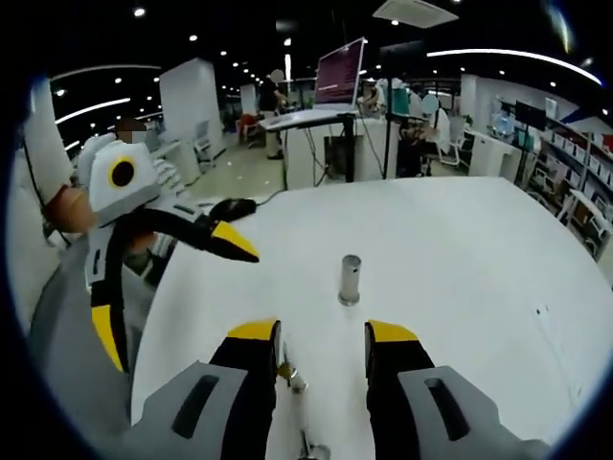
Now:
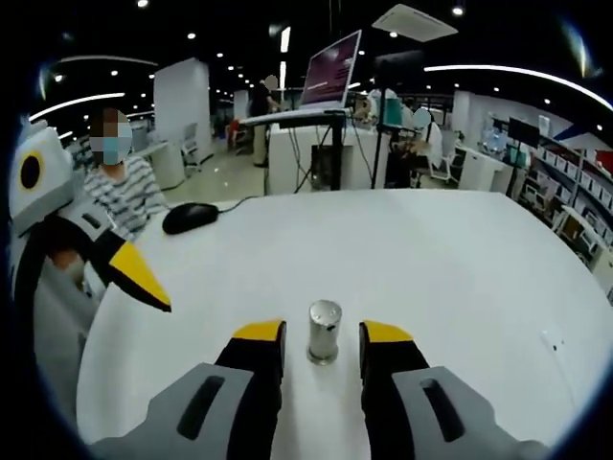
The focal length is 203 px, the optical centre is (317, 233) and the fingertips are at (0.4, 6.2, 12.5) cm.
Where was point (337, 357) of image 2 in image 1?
[359, 302]
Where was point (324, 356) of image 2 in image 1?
[350, 298]
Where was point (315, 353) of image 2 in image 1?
[344, 295]
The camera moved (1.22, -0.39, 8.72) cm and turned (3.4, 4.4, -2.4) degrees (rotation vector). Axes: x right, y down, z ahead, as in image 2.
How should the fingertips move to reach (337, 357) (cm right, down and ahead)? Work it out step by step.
Same point in image 1: (359, 302)
Lens distortion: too large to triangulate
Depth by eye ≈ 14.3 cm
Right of the camera ≈ 1.7 cm
Down from the camera ≈ 10.2 cm
From the fingertips = (right, down, depth) - fingertips = (1.7, 10.2, 14.3) - (0.4, 6.2, 12.5) = (1.3, 4.0, 1.8) cm
Would the fingertips close on that exact spot? no
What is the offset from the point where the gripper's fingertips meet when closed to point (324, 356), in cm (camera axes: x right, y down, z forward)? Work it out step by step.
Same point in image 1: (350, 298)
Lens distortion: too large to triangulate
Depth by eye ≈ 13.7 cm
Right of the camera ≈ 0.5 cm
Down from the camera ≈ 9.6 cm
From the fingertips = (right, down, depth) - fingertips = (0.5, 9.6, 13.7) - (0.4, 6.2, 12.5) = (0.1, 3.4, 1.2) cm
Would the fingertips close on that exact spot? no
